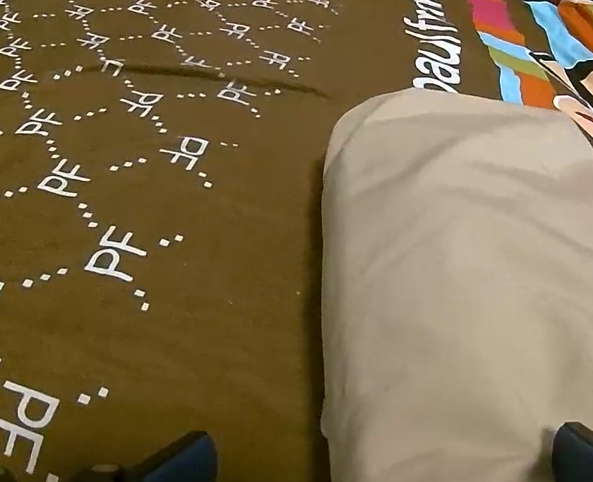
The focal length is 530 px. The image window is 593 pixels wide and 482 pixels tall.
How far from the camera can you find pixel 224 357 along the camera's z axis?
0.696 feet

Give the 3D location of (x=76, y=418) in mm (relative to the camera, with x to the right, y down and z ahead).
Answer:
(-84, 62, 176)

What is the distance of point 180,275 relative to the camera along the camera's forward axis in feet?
0.792

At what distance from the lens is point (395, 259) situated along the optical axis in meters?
0.193

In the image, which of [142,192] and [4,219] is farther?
[142,192]

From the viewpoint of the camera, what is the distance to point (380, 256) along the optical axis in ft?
0.646

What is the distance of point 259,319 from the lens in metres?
0.232

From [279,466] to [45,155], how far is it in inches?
8.85

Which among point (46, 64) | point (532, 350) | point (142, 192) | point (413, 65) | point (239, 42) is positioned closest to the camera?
point (532, 350)

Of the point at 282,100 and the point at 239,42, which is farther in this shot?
the point at 239,42

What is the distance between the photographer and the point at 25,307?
207mm

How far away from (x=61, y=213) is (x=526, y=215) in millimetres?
225

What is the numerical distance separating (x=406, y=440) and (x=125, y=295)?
5.55 inches

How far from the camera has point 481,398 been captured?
147mm

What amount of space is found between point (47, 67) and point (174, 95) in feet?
0.368

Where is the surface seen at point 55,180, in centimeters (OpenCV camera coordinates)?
(-13.6, -3.7, 27.3)

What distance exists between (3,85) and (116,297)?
227mm

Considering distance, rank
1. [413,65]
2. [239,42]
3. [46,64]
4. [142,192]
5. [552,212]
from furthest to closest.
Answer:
1. [413,65]
2. [239,42]
3. [46,64]
4. [142,192]
5. [552,212]

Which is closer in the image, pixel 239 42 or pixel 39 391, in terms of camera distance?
pixel 39 391

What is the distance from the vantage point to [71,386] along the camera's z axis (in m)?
0.185

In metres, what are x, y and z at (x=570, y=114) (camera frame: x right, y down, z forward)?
(0.322, -0.163, 0.563)

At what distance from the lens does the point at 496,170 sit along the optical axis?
231 mm

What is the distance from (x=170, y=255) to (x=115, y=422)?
3.62 inches
